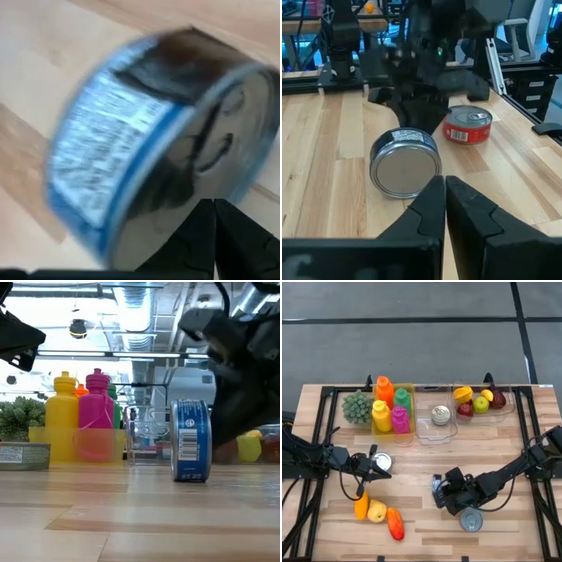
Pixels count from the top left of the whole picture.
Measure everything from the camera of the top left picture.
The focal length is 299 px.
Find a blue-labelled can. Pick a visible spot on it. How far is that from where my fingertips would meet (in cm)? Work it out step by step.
Where the fingertips would meet: pixel (213, 210), depth ≈ 10.9 cm
Blue-labelled can: pixel (166, 131), depth ≈ 6.4 cm
Forward = object depth - fingertip depth = 6.4 - 10.9 = -4.5 cm
Right of the fingertips ≈ -1.5 cm
Down from the fingertips ≈ -2.5 cm
Straight-line distance = sqrt(forward^2 + right^2 + down^2) = sqrt((-4.5)^2 + (-1.5)^2 + (-2.5)^2) = 5.4 cm
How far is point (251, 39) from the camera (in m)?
0.152
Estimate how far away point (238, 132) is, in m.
0.104
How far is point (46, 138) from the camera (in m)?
0.193
